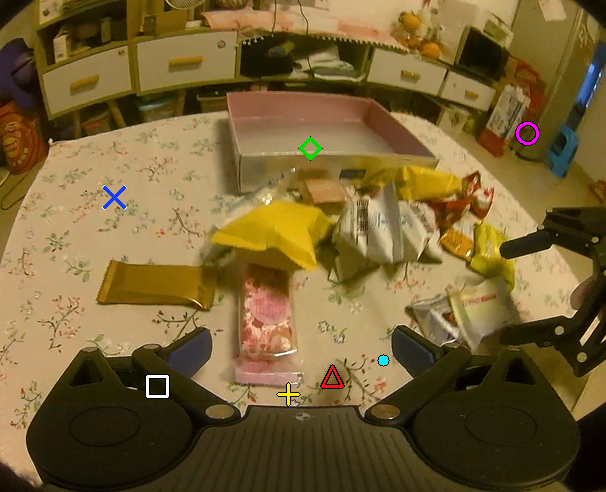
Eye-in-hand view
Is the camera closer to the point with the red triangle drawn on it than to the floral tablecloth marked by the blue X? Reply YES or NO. YES
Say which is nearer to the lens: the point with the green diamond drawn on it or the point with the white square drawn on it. That would be the point with the white square drawn on it.
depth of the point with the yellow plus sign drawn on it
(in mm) The camera is 174 millimetres from the point with the yellow plus sign drawn on it.
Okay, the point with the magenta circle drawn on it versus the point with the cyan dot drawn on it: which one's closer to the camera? Looks like the point with the cyan dot drawn on it.
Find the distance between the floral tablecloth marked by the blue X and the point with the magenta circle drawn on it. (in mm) 2226 millimetres
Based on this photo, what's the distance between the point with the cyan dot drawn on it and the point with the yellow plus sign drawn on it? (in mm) That's roughly 75 millimetres.
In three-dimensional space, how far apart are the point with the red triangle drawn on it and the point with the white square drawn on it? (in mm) roughly 138 millimetres
